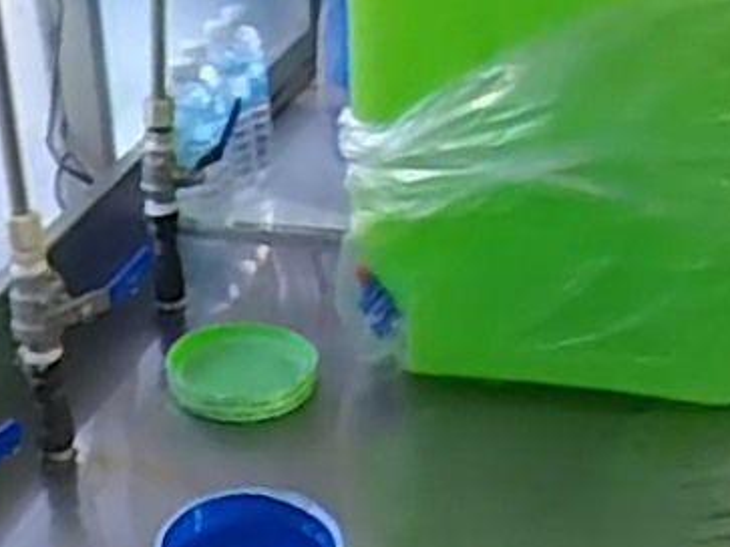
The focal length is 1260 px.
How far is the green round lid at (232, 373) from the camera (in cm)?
102.9
